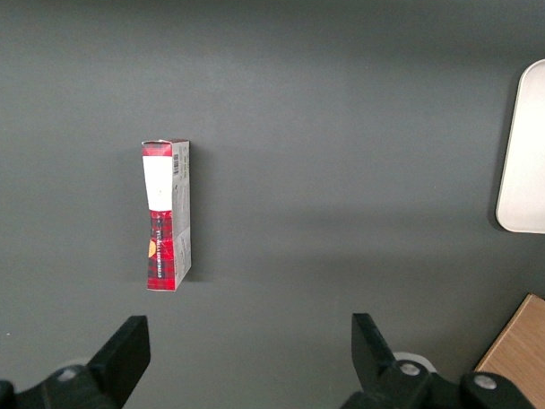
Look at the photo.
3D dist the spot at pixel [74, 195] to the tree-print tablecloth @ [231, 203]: No tree-print tablecloth in view.
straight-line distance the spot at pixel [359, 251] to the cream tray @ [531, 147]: 29.9 cm.
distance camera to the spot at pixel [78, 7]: 47.9 cm.
